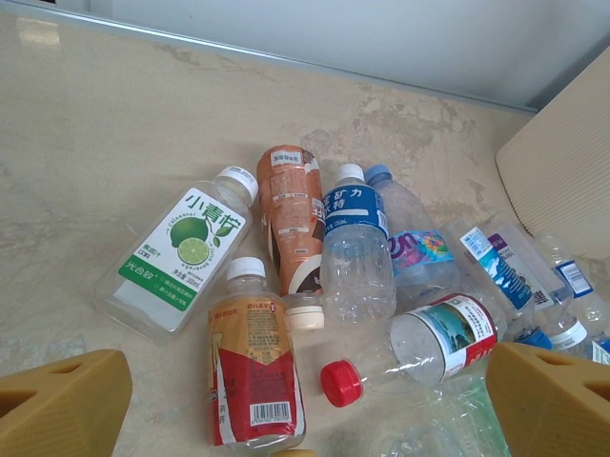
<question>To set a block down between the lime-labelled bottle located at (149, 290) and the red cap located at (339, 378) in the image, which side of the lime-labelled bottle located at (149, 290) should it go on, right or left?</question>
<answer>Right.</answer>
<question>To shift a zoomed-in viewing window from the lime-labelled bottle located at (149, 290) over to the red cap located at (339, 378), would the window move left or right?</question>
<answer>Right.</answer>
